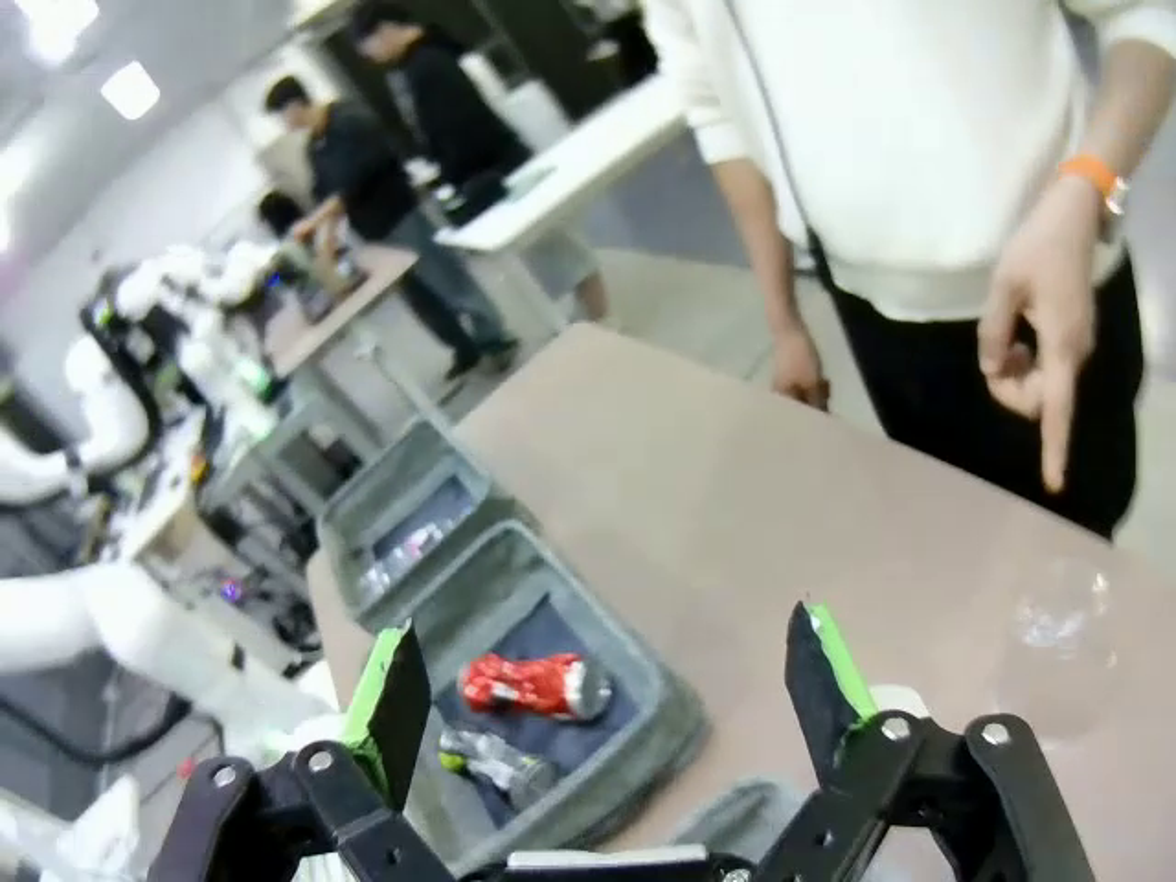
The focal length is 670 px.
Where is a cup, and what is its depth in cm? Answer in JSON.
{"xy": [1057, 627], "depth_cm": 36.9}
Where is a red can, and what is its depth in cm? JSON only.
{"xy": [535, 686], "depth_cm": 53.2}
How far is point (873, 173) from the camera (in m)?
0.456
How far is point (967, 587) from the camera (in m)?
0.433
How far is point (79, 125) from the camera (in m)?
2.772
